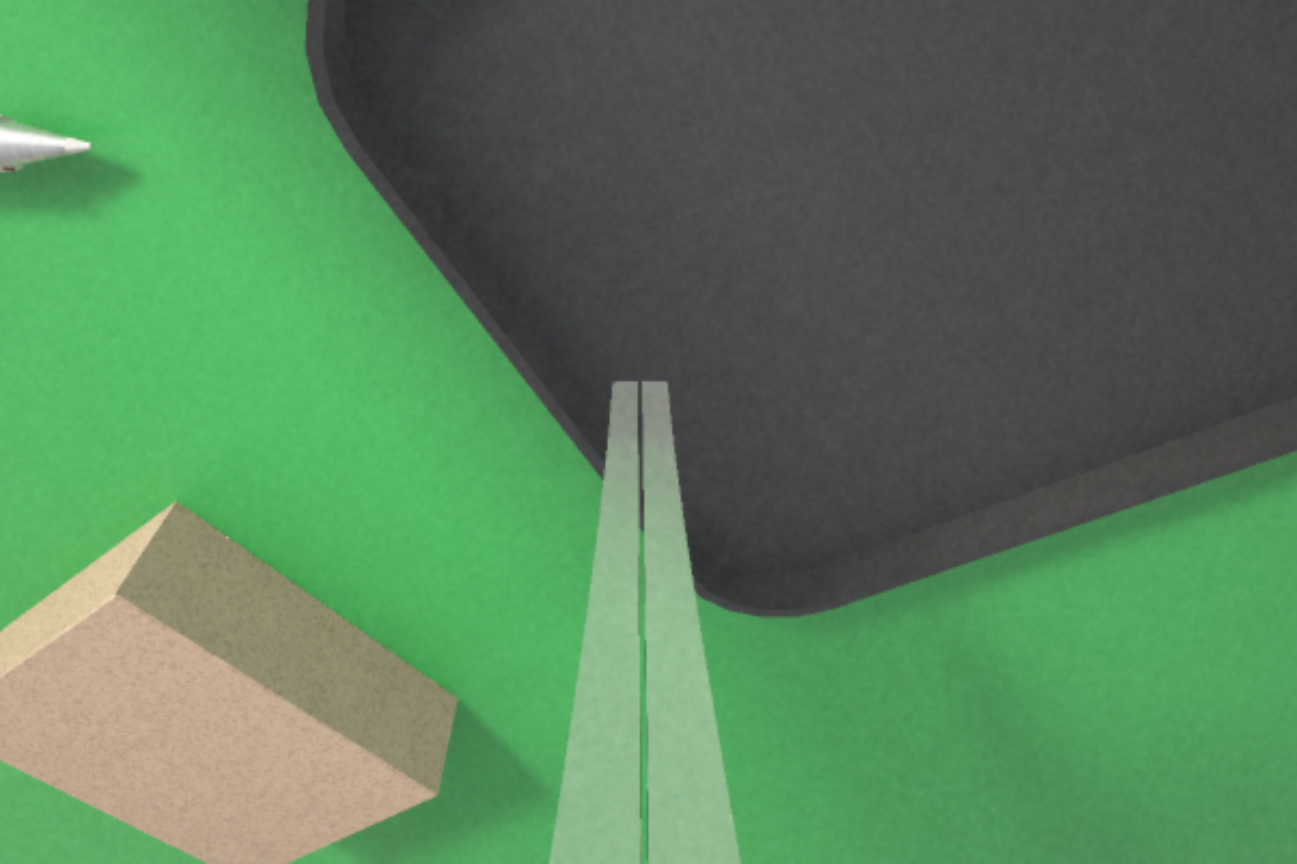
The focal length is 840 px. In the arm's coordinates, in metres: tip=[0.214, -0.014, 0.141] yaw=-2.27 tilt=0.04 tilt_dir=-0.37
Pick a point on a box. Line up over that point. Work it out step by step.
Box: at (205, 701)
Where the gripper would land: (642, 155)
Gap right in the picture ≈ -0.145 m
Gap up in the picture ≈ -0.172 m
Picture right, in the arm's axes = (cos(yaw), sin(yaw)) = (cos(-2.27), sin(-2.27)) = (-0.644, -0.765)
Picture up, in the arm's axes = (-sin(yaw), cos(yaw)) = (0.765, -0.644)
Move = gap right * picture right + gap up * picture up = -0.145 * (-0.644, -0.765) + (-0.172) * (0.765, -0.644) = (-0.038, 0.222) m
New position = tip + move = (0.214, -0.014) + (-0.038, 0.222) = (0.176, 0.208) m
Distance to move = sqrt((-0.038)^2 + 0.222^2) = 0.225 m
Already lined up (within 0.02 m)? 0.225 >= 0.02, so no
